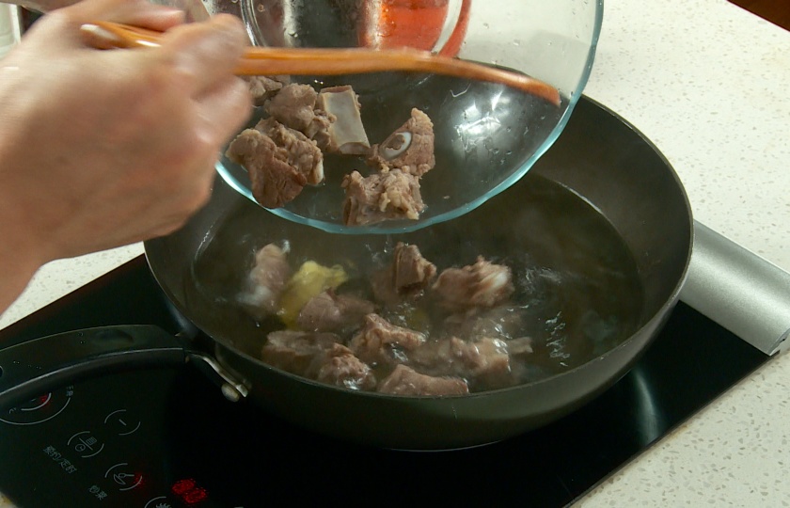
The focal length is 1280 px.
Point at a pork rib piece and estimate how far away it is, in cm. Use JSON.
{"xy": [276, 161], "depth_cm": 66.4}
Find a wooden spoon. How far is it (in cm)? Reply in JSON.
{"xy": [329, 59], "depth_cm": 61.4}
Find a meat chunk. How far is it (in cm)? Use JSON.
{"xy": [466, 359], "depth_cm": 69.7}
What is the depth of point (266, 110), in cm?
68.9
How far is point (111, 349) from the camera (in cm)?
62.6
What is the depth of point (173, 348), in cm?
63.9
